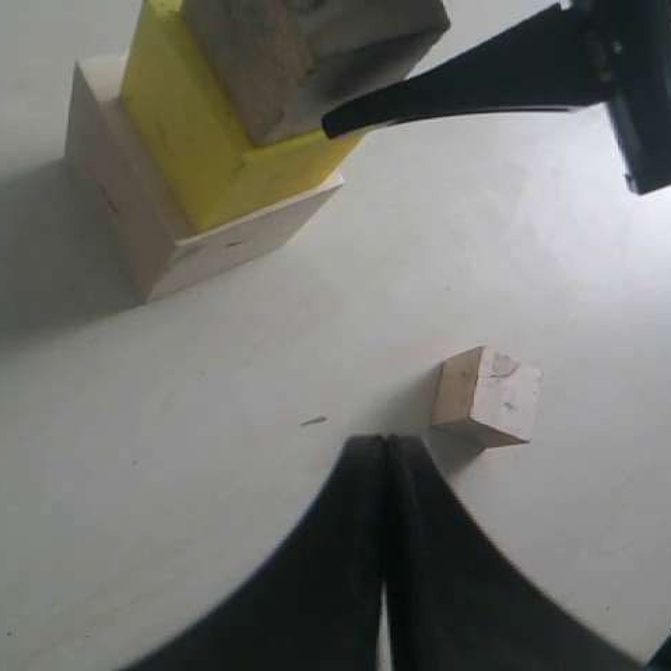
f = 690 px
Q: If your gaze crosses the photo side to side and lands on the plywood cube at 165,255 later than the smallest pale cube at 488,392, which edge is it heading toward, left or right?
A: Left
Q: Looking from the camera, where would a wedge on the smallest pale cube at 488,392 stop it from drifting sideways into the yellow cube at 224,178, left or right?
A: Left
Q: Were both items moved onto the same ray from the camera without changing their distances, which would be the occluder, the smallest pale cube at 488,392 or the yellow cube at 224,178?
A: The yellow cube
